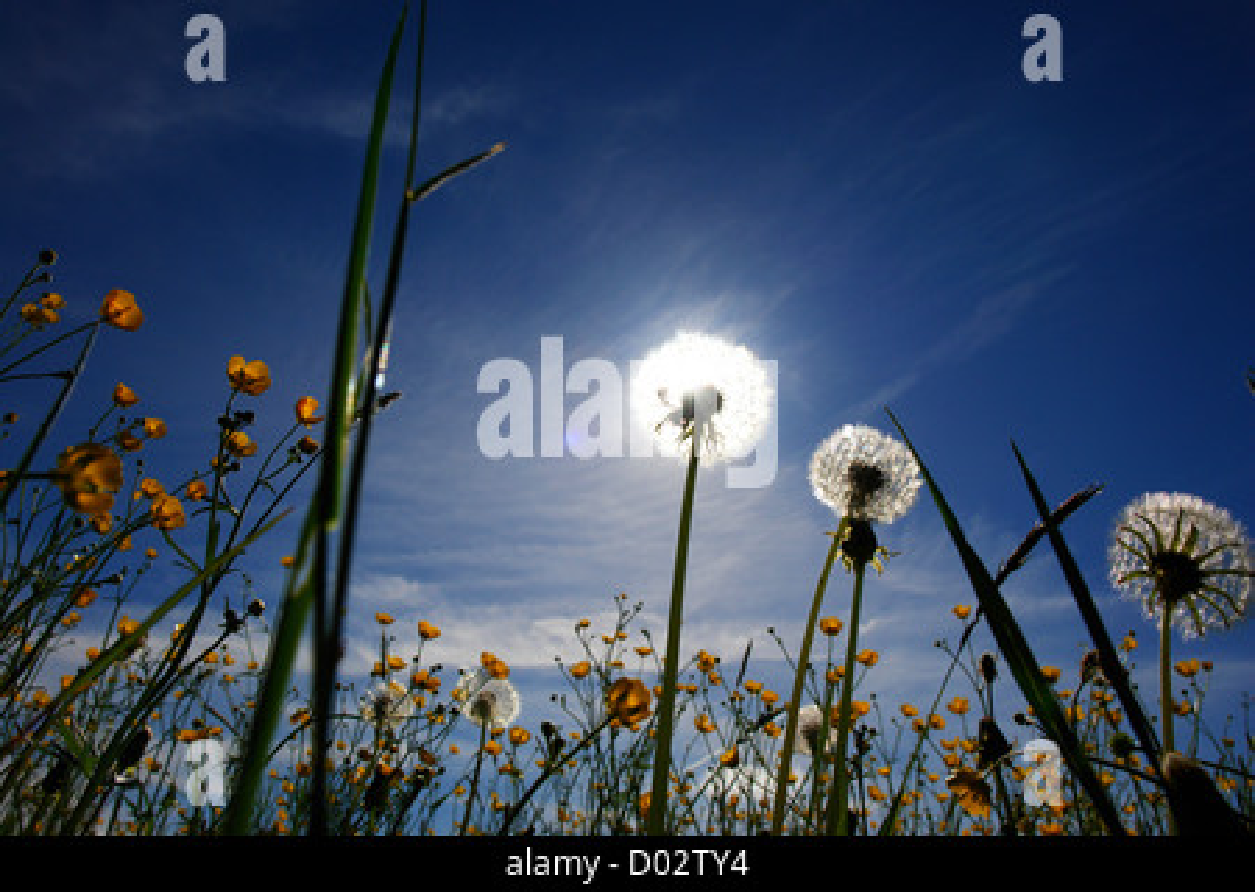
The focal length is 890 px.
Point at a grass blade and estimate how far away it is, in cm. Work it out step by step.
Location: (1019, 653)
Edges: (891, 413), (1114, 832)
Size in pixels = √((1114 − 891)² + (832 − 413)²) = 475 px
Actual size ≈ 12.2 cm
Depth = focal length × actual size / size in pixels = 890 × 12.2 / 475 = 22.9 cm
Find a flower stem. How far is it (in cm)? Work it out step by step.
Location: (670, 662)
Edges: (653, 834), (695, 439)
Size in pixels = √((695 − 653)² + (834 − 439)²) = 397 px
Actual size ≈ 16.1 cm
Depth = focal length × actual size / size in pixels = 890 × 16.1 / 397 = 36.1 cm
